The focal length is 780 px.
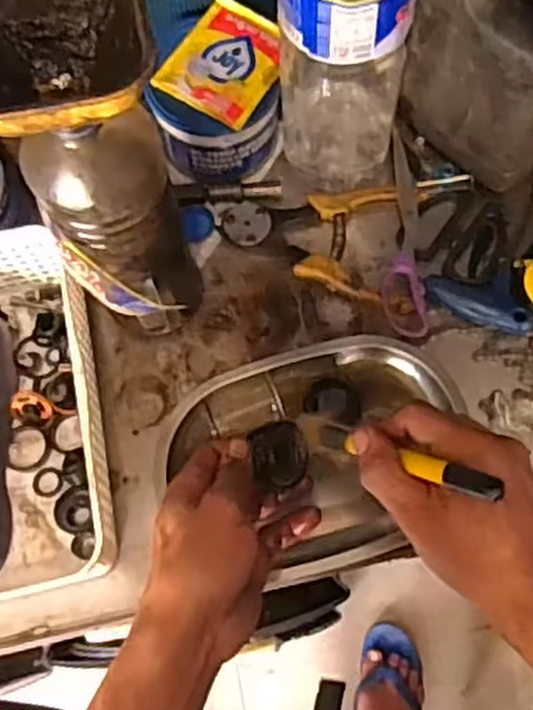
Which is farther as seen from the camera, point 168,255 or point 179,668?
point 168,255

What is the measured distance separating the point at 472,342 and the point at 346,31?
271 millimetres

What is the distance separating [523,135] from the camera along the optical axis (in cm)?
56.3

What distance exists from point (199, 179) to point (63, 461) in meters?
0.250

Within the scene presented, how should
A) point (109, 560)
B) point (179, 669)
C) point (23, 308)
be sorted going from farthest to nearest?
point (23, 308), point (109, 560), point (179, 669)

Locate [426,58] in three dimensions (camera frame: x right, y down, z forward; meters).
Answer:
(0.124, -0.230, 0.580)

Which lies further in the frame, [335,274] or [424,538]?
[335,274]

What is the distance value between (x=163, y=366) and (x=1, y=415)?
0.122m

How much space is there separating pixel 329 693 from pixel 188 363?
333 mm

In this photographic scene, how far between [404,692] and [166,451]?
889 millimetres

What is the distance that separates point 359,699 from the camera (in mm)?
1262

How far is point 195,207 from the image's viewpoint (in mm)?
652

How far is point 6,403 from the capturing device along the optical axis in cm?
59.9

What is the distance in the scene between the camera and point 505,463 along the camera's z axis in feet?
1.364

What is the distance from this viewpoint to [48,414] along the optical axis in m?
0.586

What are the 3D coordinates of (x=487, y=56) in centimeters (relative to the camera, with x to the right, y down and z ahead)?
(15.7, -21.2, 52.7)

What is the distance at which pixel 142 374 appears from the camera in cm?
61.4

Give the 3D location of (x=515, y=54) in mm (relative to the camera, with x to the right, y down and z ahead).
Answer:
(169, -204, 503)

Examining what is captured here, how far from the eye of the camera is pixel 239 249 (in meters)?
0.634

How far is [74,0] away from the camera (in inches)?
14.38

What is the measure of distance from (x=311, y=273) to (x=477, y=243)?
0.148 metres

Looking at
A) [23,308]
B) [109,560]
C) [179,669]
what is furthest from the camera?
[23,308]

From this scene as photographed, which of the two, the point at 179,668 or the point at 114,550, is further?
the point at 114,550
